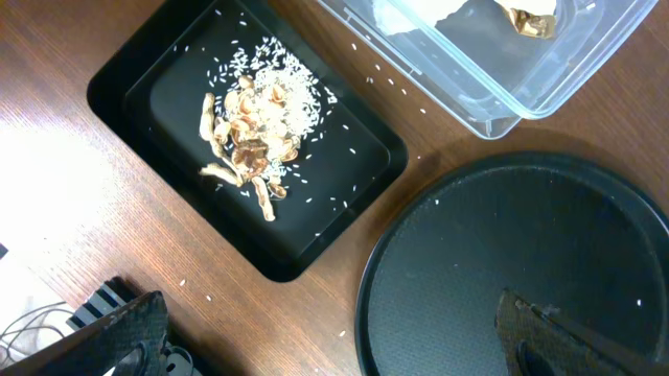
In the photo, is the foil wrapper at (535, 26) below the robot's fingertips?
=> No
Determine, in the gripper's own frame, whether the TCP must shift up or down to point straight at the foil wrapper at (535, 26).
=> Up
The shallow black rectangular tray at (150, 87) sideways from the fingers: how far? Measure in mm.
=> Left: 196 millimetres
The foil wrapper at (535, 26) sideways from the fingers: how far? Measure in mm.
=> Right: 194 millimetres
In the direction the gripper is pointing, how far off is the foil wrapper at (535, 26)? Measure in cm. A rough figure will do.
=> Approx. 29 centimetres
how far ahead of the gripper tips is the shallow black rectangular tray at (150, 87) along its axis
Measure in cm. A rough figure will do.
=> Approx. 29 centimetres
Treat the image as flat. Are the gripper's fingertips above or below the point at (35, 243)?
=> Below
